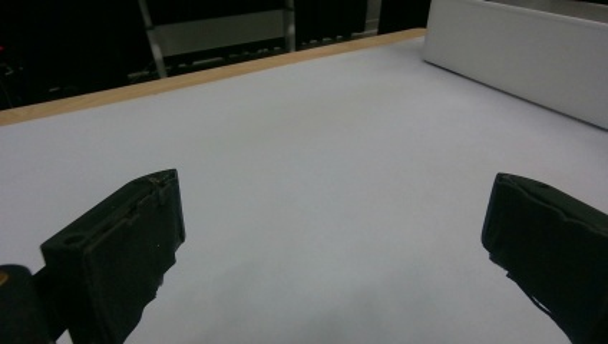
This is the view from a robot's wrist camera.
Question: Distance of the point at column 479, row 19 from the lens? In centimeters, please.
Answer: 37.6 cm

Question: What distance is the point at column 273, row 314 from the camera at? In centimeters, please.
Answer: 16.8 cm

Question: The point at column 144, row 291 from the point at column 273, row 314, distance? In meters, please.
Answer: 0.111 m

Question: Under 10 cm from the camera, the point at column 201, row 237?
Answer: no

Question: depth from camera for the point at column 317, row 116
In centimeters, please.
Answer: 33.8 cm

